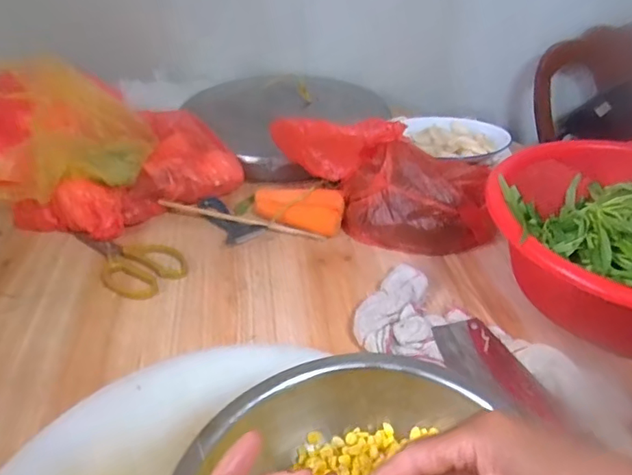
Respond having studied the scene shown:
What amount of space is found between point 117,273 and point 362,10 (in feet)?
2.61

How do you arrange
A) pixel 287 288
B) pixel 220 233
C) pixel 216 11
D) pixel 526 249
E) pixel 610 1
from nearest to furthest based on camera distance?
pixel 526 249 < pixel 287 288 < pixel 220 233 < pixel 610 1 < pixel 216 11

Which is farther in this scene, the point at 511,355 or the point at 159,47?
the point at 159,47

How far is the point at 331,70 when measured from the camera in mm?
1246

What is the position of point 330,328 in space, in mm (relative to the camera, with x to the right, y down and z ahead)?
(18, 111, 654)

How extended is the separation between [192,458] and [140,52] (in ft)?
3.41

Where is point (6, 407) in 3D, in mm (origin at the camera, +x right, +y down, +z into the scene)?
(-318, 175, 587)

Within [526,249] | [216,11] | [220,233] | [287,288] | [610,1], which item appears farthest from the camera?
[216,11]

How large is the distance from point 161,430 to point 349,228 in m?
0.40

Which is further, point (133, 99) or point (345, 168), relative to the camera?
point (133, 99)

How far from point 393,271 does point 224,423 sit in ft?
1.17

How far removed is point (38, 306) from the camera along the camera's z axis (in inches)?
28.07

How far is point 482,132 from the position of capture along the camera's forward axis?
938 mm

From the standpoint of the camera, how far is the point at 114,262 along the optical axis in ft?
2.54

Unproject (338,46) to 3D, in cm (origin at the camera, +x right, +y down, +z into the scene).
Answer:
(5.3, -44.0, 121.9)

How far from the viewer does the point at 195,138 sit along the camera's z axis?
92.6 cm

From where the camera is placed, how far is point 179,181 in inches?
34.23

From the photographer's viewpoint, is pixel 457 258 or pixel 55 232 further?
pixel 55 232

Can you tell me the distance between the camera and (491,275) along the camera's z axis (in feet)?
2.37

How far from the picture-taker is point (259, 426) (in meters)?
0.47

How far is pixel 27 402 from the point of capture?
1.941 ft

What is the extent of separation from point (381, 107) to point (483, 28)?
31.3 cm

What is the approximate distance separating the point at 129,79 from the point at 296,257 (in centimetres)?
69.4
